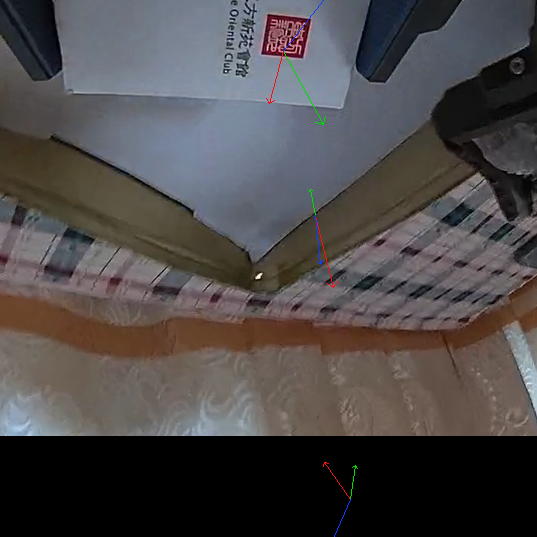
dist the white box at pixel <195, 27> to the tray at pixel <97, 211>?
12.8 cm
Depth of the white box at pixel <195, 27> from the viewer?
10.0 cm
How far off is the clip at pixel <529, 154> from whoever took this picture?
14.2 cm
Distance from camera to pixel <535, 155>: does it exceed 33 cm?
no
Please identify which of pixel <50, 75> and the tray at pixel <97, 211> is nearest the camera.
pixel <50, 75>
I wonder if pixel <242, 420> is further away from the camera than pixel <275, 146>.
yes
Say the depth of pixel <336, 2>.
10.2 cm
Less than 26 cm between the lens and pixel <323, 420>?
no
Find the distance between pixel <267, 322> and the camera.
42.5 cm
